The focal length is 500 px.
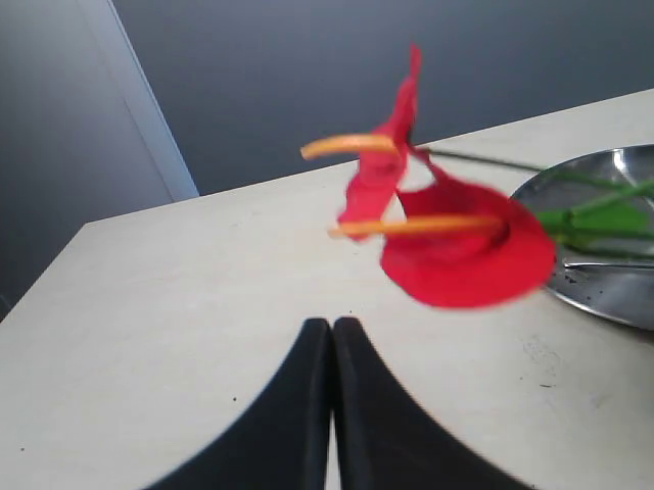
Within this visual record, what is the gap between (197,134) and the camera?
1.017 metres

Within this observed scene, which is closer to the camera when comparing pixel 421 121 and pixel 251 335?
pixel 251 335

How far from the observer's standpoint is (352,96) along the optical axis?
984 mm

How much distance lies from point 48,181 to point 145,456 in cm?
88.6

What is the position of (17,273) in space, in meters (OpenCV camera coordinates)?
(-0.712, 0.118, 1.178)

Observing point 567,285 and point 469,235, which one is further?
point 567,285

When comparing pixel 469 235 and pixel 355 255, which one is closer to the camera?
pixel 469 235

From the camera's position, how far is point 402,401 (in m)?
0.080

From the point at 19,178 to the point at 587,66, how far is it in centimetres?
116.7

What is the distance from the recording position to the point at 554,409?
31.3 centimetres

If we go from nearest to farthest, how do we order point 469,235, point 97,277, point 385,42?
point 469,235 < point 97,277 < point 385,42

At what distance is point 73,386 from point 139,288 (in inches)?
5.50

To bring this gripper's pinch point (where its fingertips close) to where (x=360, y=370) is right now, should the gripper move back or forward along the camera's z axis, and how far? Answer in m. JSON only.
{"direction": "back", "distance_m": 0.029}

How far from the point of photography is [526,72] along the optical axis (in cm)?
97.2

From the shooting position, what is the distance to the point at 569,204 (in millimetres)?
471

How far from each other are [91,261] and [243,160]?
0.452 meters

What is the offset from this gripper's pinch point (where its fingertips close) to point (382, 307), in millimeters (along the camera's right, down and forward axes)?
(48, 41, 312)

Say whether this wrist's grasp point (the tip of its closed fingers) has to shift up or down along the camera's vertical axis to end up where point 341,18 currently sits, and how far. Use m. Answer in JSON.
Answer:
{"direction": "up", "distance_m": 0.398}

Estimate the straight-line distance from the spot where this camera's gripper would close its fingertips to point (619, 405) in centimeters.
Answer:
26.6

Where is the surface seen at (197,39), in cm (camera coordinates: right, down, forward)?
(-23.0, -33.1, 91.5)

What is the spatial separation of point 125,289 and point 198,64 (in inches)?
20.42

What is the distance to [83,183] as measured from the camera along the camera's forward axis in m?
1.069

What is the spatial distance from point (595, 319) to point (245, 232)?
1.276 ft

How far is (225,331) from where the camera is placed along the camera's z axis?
1.507 ft

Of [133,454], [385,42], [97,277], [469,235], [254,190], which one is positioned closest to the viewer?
[469,235]

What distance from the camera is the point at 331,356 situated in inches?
3.81

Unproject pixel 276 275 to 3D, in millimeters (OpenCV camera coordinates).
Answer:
(-50, 54, 517)
